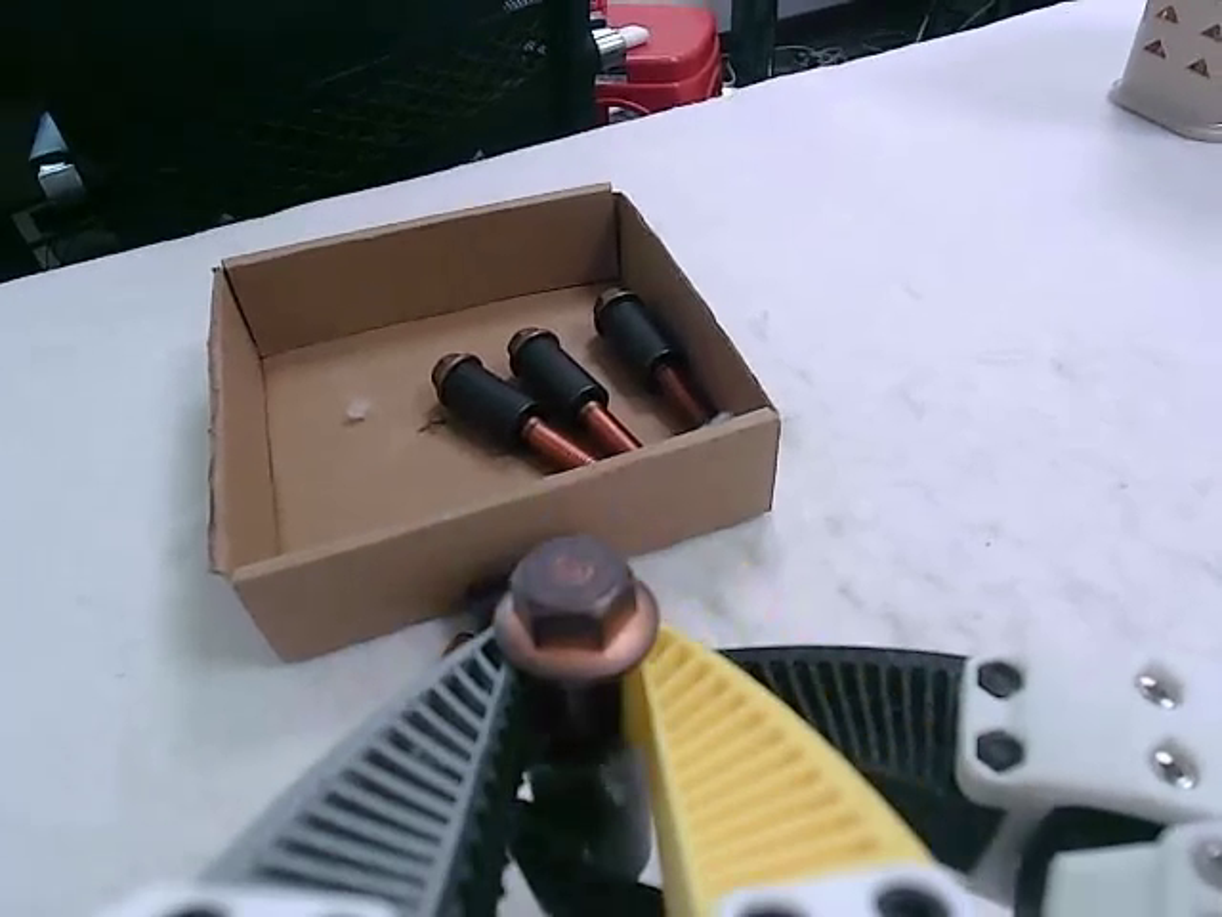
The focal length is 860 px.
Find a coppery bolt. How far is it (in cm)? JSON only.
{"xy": [569, 587], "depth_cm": 11.2}
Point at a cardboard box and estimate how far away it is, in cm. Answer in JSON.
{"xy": [312, 562], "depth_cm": 23.1}
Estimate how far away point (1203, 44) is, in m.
0.395
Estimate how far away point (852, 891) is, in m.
0.076
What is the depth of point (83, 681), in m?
0.250
